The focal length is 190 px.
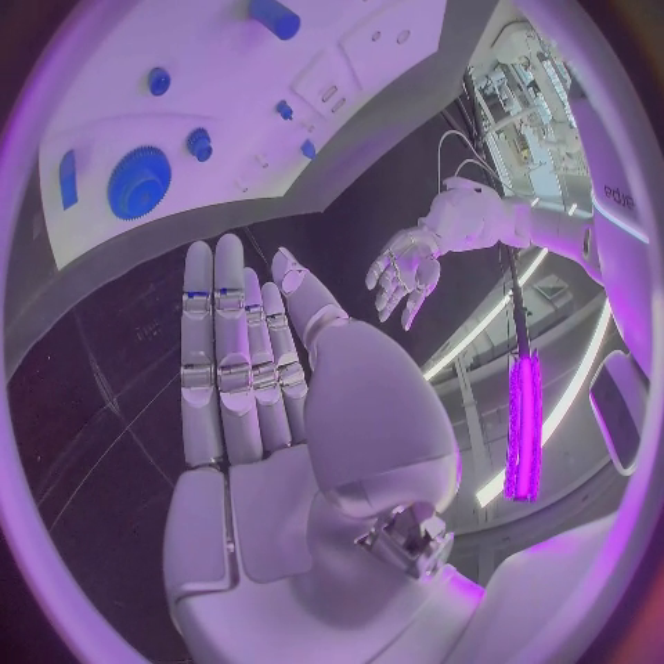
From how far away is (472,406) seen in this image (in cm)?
186.8

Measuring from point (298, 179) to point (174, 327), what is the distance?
0.65 meters

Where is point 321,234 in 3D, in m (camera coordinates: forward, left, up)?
(0.878, 0.022, 0.389)

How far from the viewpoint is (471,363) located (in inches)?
101.21

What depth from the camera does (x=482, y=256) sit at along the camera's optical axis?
38.75 inches

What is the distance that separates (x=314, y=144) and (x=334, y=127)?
4.3 centimetres

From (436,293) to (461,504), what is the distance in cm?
228.7

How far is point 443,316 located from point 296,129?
1.25 metres

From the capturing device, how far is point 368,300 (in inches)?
41.93

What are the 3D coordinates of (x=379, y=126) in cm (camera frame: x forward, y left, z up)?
(33.2, -12.9, 39.6)

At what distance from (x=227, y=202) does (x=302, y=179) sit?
192 mm

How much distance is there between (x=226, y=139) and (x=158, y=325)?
2.262ft

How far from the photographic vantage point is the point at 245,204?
0.946 ft

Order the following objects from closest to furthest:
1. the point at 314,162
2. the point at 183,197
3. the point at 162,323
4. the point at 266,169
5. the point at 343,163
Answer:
the point at 183,197
the point at 266,169
the point at 314,162
the point at 343,163
the point at 162,323

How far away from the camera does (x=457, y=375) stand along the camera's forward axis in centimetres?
259.7

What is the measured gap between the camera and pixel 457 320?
3.759 ft

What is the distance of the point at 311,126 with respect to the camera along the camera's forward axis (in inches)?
7.90

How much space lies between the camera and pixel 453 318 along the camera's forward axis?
3.730ft

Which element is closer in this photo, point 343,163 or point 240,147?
point 240,147

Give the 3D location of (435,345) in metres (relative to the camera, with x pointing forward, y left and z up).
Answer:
(1.194, -0.776, -0.075)

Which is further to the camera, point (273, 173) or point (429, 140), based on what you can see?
point (429, 140)

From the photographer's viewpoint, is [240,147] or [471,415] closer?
[240,147]

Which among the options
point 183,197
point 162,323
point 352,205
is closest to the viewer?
point 183,197
